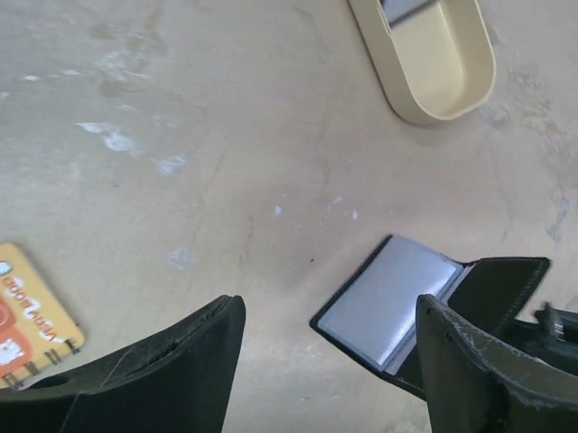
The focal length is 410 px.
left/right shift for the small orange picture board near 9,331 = 8 inches left.
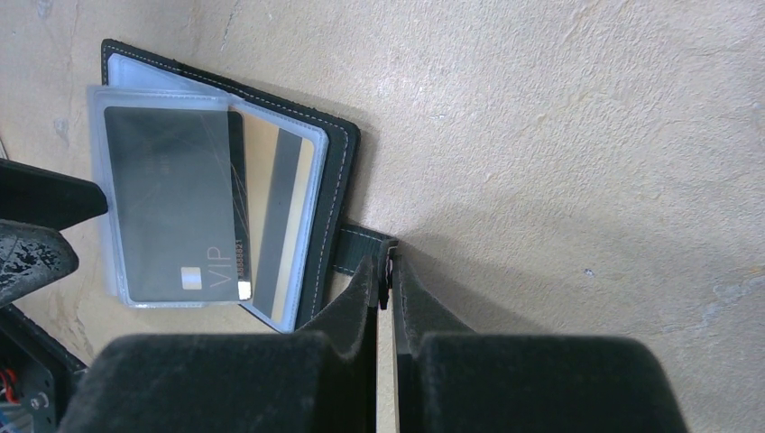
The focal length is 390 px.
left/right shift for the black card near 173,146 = 3 inches left.
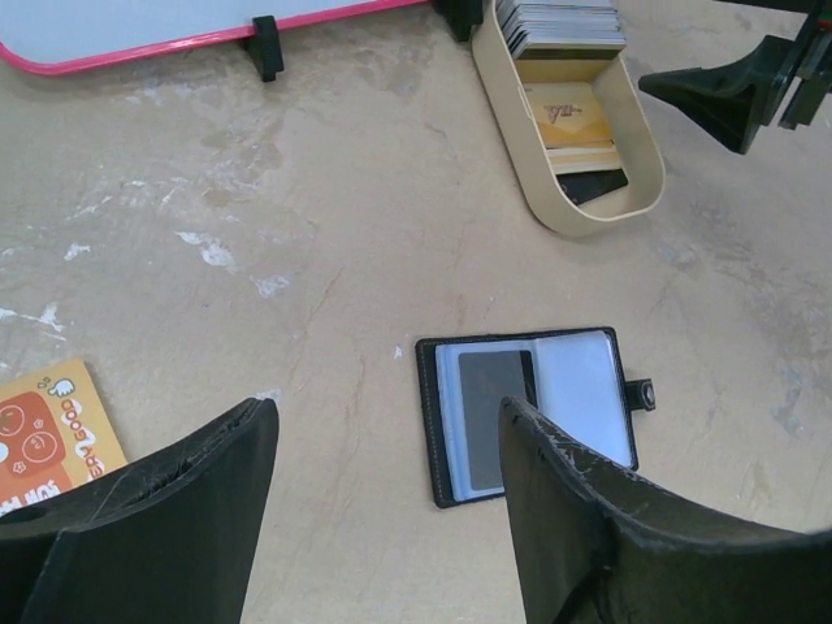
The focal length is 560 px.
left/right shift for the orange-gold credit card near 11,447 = 7 inches left.
